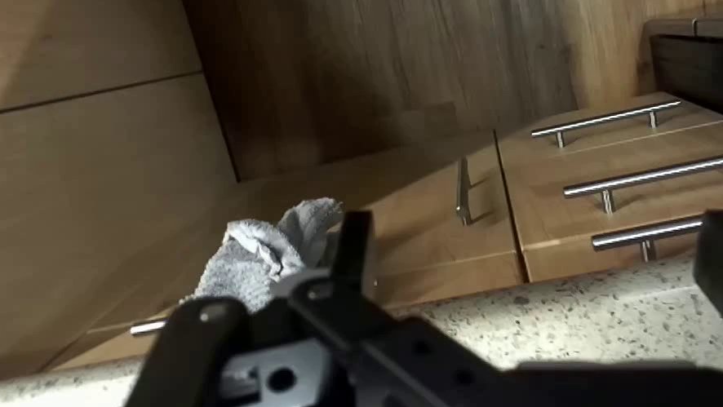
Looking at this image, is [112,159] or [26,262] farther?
[112,159]

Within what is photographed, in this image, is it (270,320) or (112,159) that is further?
(112,159)

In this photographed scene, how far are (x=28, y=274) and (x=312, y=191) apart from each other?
403 millimetres

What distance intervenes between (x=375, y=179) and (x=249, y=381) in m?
0.801

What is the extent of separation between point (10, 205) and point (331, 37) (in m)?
0.662

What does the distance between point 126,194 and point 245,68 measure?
0.435 m

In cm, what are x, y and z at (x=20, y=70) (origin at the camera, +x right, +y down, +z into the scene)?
(-37.1, -14.7, 69.7)

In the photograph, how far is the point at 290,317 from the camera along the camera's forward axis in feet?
0.378

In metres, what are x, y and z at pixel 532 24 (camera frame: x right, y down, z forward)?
(0.321, -0.336, 1.084)

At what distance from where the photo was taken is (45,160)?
0.710 metres

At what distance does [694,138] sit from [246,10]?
0.832m

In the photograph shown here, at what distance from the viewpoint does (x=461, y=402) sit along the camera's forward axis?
80 millimetres

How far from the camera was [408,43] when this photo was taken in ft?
3.714

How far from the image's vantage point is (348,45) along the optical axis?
114.9 cm

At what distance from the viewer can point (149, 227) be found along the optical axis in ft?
2.902

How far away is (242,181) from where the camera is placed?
1.256 m

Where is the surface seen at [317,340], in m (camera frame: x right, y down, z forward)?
(-0.007, 0.024, 0.109)

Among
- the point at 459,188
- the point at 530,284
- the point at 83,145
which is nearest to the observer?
the point at 530,284

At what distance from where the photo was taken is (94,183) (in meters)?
0.784

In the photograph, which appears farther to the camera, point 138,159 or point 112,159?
point 138,159

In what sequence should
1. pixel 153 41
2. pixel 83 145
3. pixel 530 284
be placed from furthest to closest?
pixel 153 41 > pixel 83 145 > pixel 530 284

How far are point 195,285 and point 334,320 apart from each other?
0.547 m

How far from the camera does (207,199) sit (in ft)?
3.513
